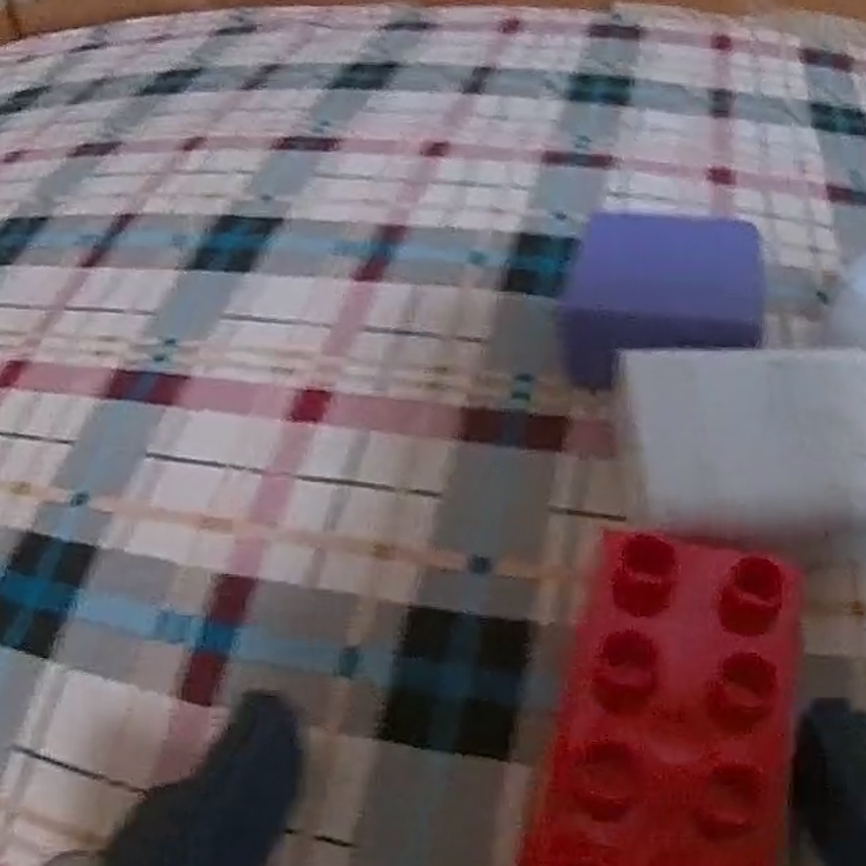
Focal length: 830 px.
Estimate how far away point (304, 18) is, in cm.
30.6
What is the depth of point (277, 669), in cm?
12.8
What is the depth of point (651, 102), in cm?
25.4
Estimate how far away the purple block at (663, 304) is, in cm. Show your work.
Real size ~ 4.0 cm
Edges: (559, 298), (764, 310)
Size in pixels = sqrt((764 - 559)**2 + (310 - 298)**2) = 205 px
Distance = focal length * real size / size in pixels = 830 * 4.0 / 205 = 16.2 cm
